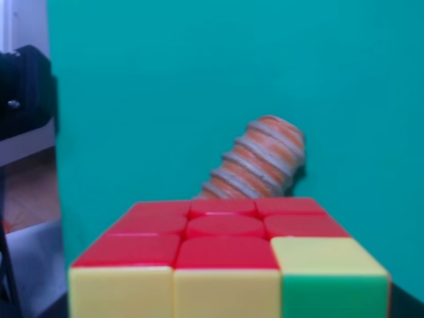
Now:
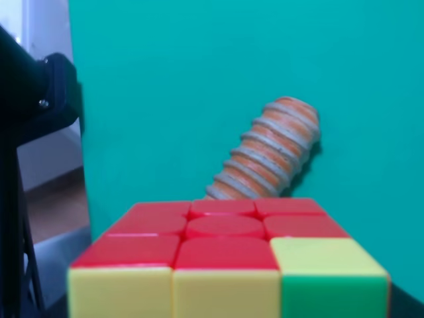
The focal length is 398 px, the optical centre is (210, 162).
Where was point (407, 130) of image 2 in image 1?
[395, 161]
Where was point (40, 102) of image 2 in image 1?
[10, 102]
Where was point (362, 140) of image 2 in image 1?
[348, 168]
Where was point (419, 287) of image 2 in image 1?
on the gripper
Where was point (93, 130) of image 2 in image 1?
[68, 133]
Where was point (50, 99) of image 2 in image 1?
[20, 99]
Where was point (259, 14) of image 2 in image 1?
[249, 17]
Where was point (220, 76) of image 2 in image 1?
[205, 83]
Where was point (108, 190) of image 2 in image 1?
[82, 200]
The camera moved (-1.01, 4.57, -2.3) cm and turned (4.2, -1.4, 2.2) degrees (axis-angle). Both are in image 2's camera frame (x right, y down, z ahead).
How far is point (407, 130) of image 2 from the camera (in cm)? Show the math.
In image 1: (395, 161)
Lens distortion: small
With the camera's turn undone = (395, 161) rotated by (-4.2, 1.4, -2.2) degrees = (408, 183)
Parallax in y = 183 - 130 = 53 px
Pixels from centre = 183 - 162 = 21 px
Depth = (focal length * move down - pixels from centre * move ahead) / parallax = (398 * 4.57 - 21 * (-2.3)) / 53 = (1818.86 - (-48.3)) / 53 = 1867.16 / 53 = 35.2 cm
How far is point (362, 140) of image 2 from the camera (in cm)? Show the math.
In image 1: (348, 168)
Lens distortion: small
With the camera's turn undone = (348, 168) rotated by (-4.2, 1.4, -2.2) degrees = (360, 192)
Parallax in y = 192 - 140 = 52 px
Pixels from centre = 192 - 162 = 30 px
Depth = (focal length * move down - pixels from centre * move ahead) / parallax = (398 * 4.57 - 30 * (-2.3)) / 52 = (1818.86 - (-69)) / 52 = 1887.86 / 52 = 36.3 cm
